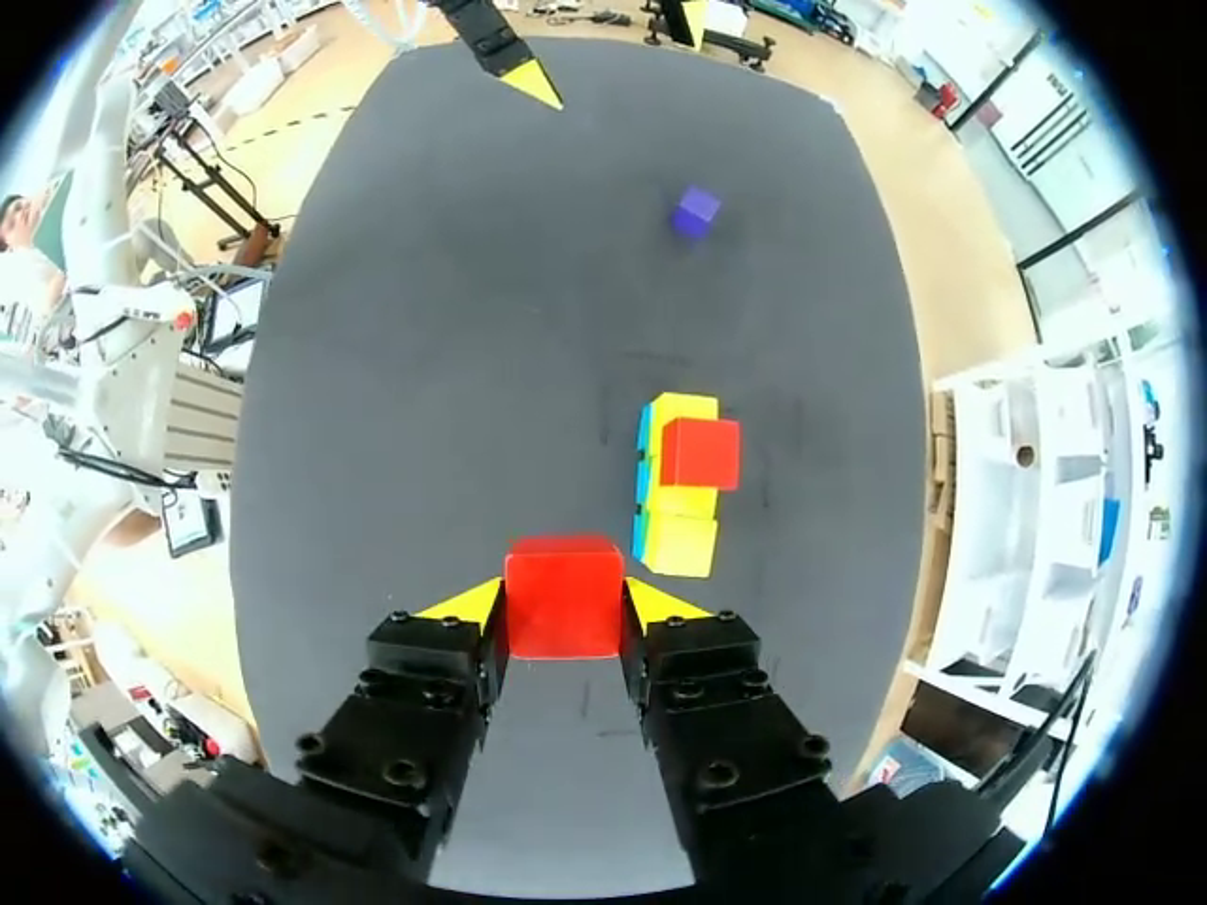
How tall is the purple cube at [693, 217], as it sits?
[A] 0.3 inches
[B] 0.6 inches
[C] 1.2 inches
C
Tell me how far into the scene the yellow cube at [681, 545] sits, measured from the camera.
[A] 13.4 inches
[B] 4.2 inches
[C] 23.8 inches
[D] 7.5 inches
D
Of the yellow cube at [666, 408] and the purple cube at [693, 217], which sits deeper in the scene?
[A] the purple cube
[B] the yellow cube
A
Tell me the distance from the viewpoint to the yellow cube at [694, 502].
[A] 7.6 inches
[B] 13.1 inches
A
